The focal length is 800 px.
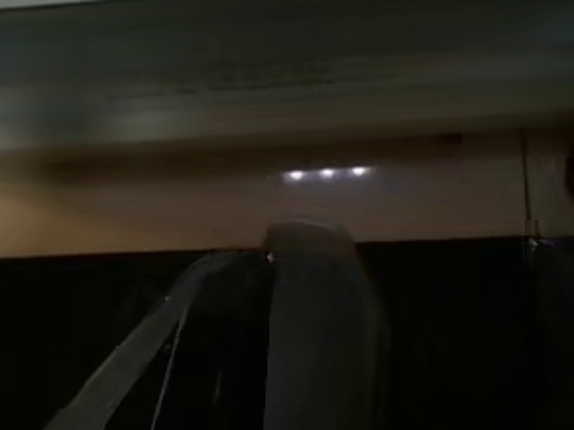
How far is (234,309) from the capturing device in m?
0.089

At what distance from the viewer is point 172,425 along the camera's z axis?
74mm

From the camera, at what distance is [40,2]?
0.869ft

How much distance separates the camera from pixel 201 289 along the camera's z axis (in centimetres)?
9.3

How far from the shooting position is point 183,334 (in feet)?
0.282
